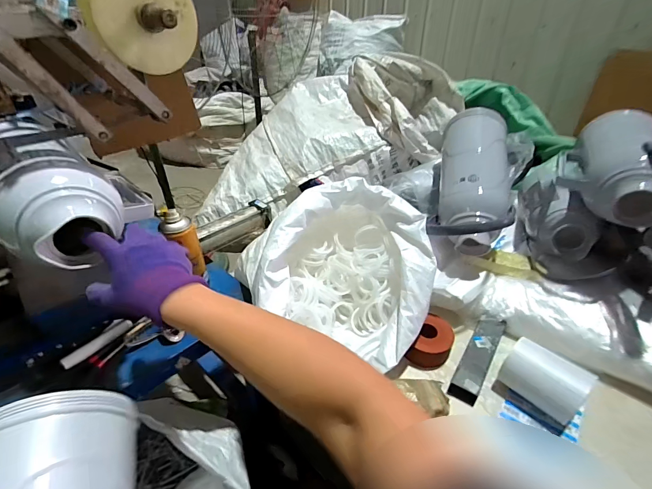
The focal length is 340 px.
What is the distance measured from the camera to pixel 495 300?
27.21 inches

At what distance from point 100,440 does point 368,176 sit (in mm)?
848

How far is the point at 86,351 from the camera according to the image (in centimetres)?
56.6

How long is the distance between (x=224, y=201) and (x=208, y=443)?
0.600 m

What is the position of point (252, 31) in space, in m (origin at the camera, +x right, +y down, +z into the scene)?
(-0.354, -1.025, 1.622)

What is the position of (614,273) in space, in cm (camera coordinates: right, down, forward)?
(54.1, 5.4, 63.3)

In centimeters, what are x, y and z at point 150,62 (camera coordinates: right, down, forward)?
(-25.6, -26.6, 49.2)

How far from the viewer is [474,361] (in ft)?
2.003

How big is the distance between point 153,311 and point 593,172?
0.786 m

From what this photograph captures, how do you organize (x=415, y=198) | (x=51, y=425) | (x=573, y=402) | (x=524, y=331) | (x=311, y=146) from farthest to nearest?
(x=311, y=146)
(x=415, y=198)
(x=524, y=331)
(x=573, y=402)
(x=51, y=425)

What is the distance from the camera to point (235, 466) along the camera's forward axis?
0.685m

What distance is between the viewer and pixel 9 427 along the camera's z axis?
0.355m

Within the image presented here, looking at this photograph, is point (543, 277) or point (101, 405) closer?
point (101, 405)

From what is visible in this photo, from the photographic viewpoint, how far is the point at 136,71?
1.582ft

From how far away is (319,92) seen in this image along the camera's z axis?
45.42 inches

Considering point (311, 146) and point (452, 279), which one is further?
point (311, 146)

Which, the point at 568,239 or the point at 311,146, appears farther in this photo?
the point at 311,146

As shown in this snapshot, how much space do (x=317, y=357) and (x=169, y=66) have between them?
47.9cm

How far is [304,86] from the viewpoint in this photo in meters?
1.181

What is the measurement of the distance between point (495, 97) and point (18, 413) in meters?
1.953

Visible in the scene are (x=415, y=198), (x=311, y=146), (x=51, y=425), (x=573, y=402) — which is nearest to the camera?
(x=51, y=425)

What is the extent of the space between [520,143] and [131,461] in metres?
1.066

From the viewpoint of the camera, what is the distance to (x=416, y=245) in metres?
0.646
